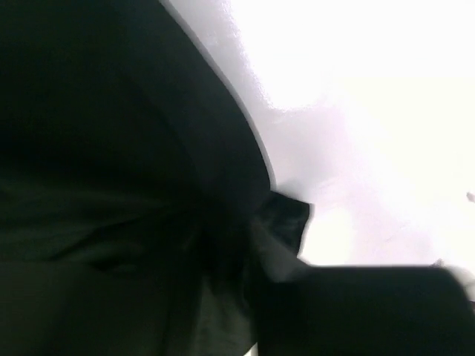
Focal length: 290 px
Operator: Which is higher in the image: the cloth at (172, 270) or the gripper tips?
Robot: the gripper tips
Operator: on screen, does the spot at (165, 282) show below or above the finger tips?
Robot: below
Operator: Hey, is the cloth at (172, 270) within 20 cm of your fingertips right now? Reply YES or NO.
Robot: YES
